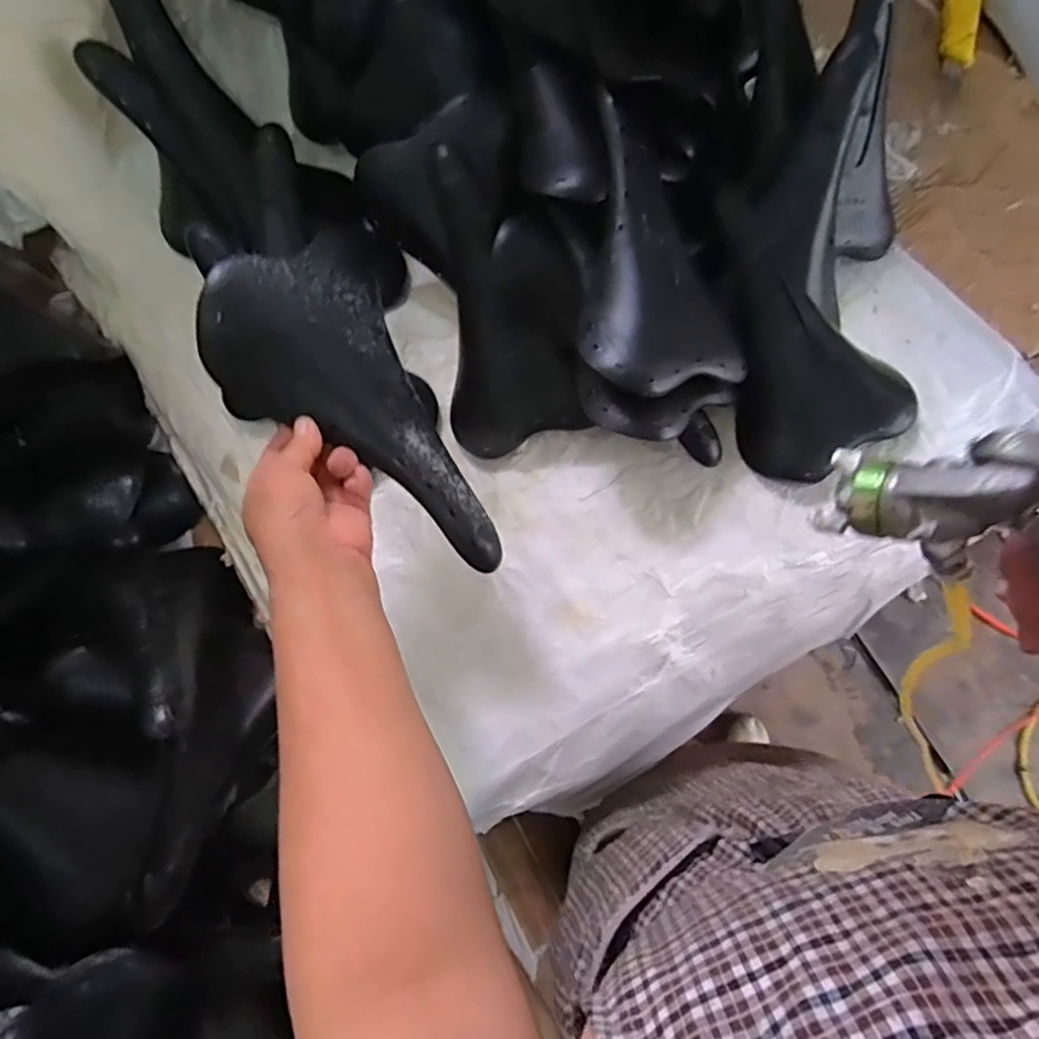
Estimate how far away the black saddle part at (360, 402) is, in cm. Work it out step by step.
Edge pixels: (314, 241), (484, 574)
Physical span ≈ 25.7 cm
Apparent span = √((484 - 314)² + (574 - 241)²) = 374 px
Focal length ≈ 680 px
Depth = focal length × physical span / apparent span = 680 × 25.7 / 374 = 46.7 cm
